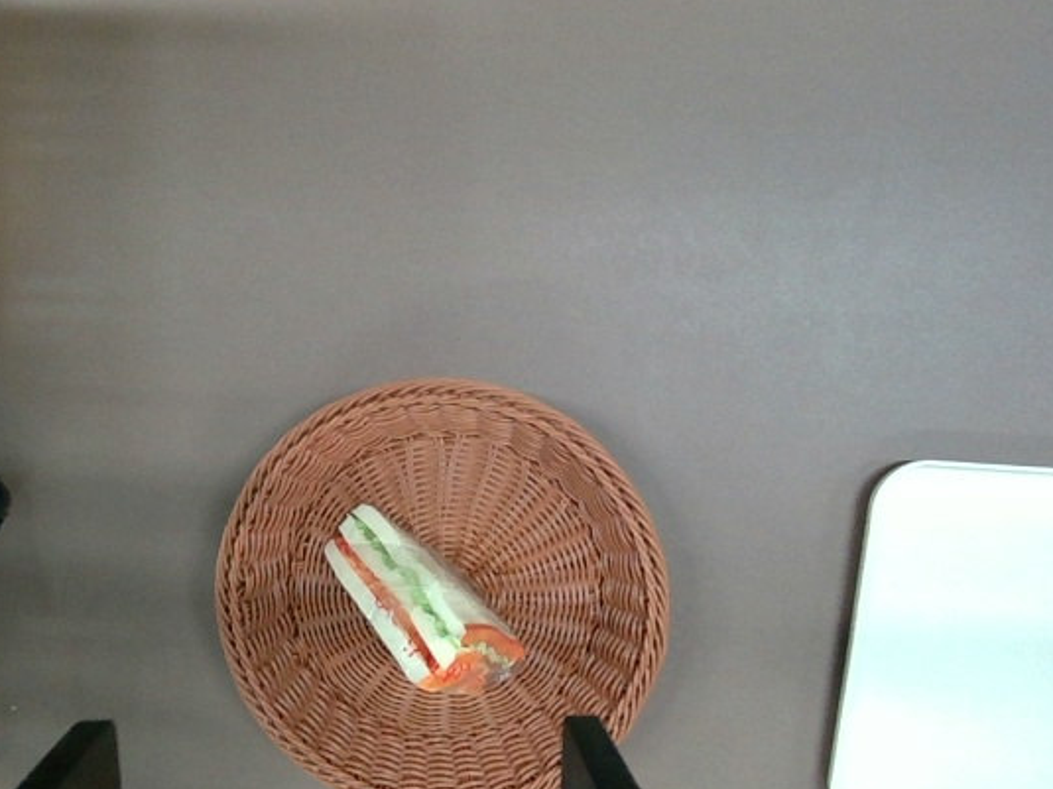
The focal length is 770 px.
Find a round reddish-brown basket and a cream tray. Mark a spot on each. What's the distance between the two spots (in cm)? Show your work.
Round reddish-brown basket: pixel (567, 547), depth ≈ 51.9 cm
Cream tray: pixel (961, 646), depth ≈ 51.6 cm
Offset in the image plane ≈ 27.6 cm
Depth offset = 51.9 - 51.6 = 0.3 cm
Total distance = √(offset in the image plane² + depth offset²) = √(27.6² + 0.3²) = 27.6 cm
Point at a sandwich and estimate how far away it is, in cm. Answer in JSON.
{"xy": [420, 603], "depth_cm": 44.0}
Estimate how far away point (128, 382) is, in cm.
54.4
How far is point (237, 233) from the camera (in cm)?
52.1
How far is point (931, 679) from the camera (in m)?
0.521
